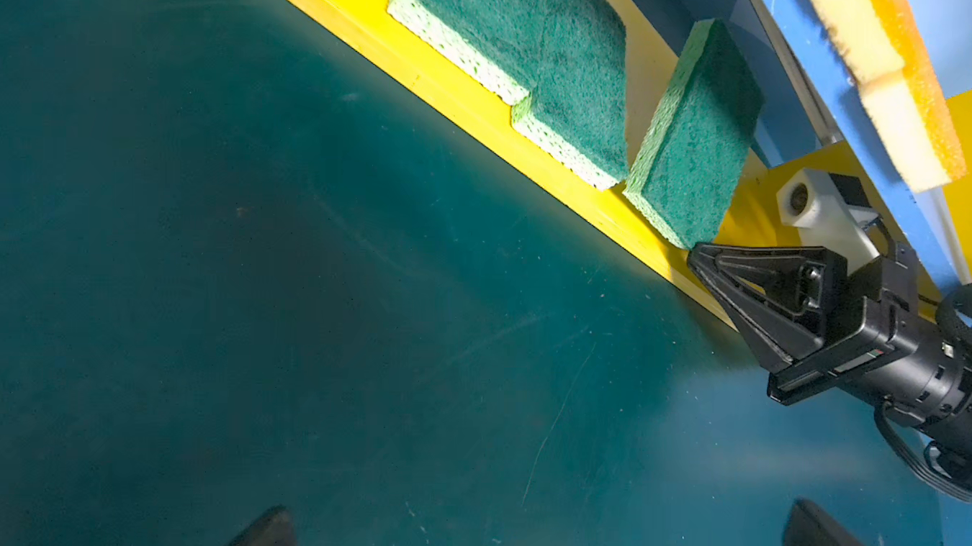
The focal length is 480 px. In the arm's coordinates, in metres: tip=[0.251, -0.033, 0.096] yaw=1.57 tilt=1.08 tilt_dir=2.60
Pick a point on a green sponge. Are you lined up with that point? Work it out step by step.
Green sponge: pixel (687, 169)
Where the gripper would land if it went straight down: (339, 506)
Offset right in the picture ≈ 0.148 m
Offset up in the picture ≈ 0.149 m
Picture right, in the arm's axes = (cos(yaw), sin(yaw)) = (cos(1.57), sin(1.57)) = (0.001, 1.000)
Picture up, in the arm's axes = (-sin(yaw), cos(yaw)) = (-1.000, 0.001)
Move = offset right · picture right + offset up · picture up = 0.148 · (0.001, 1.000) + 0.149 · (-1.000, 0.001) = (-0.149, 0.148) m
Target = tip + move = (0.251, -0.033) + (-0.149, 0.148) = (0.102, 0.115) m
Distance to move = √((-0.149)² + 0.148²) = 0.210 m
Lined up (within 0.02 m)? 0.210 ≥ 0.02, so no
